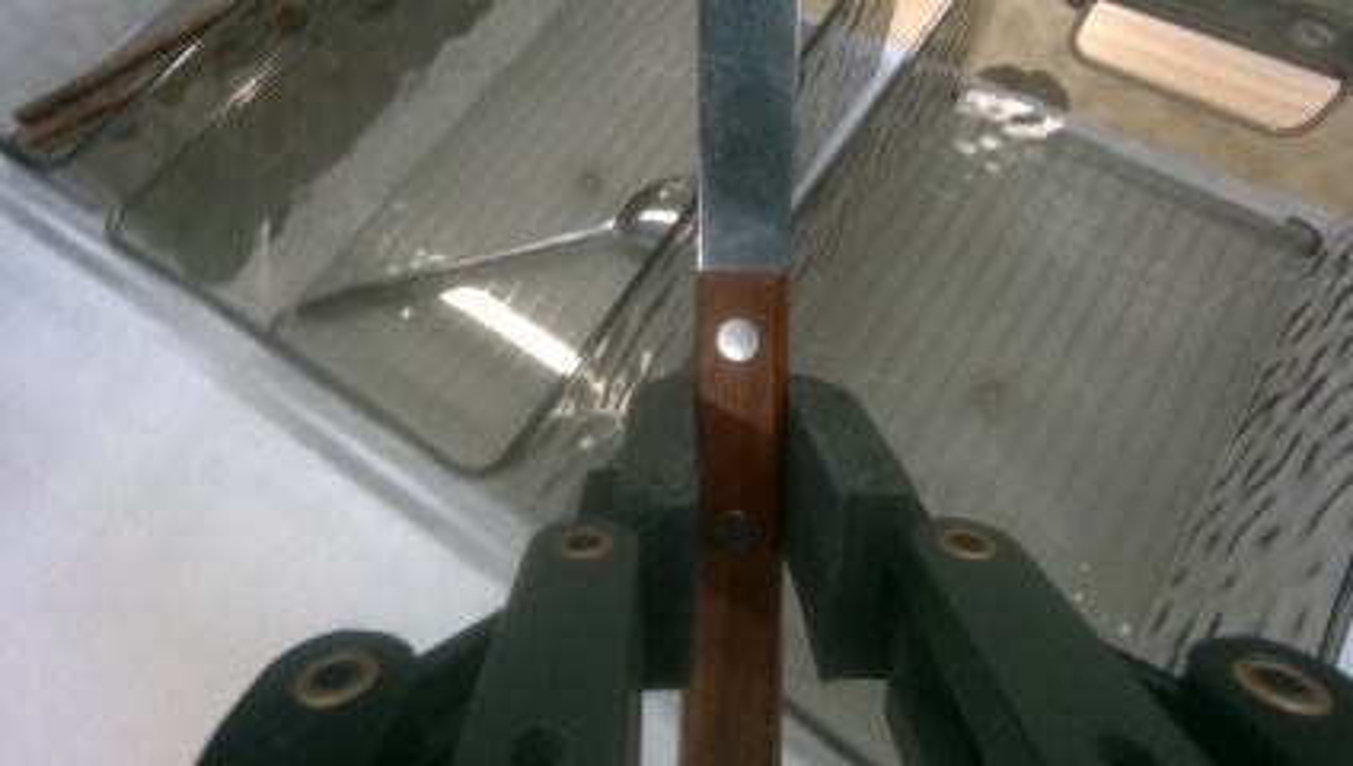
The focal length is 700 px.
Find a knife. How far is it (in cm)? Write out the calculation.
Location: (745, 240)
Edge pixels: (693, 381), (785, 384)
Span in the image = √((785 - 693)² + (384 - 381)²) = 92 px
Physical span ≈ 1.1 cm
Depth = focal length × physical span / span in the image = 700 × 1.1 / 92 = 8.4 cm
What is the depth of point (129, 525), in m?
0.25
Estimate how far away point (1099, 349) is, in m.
0.25
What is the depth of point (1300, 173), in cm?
25.4
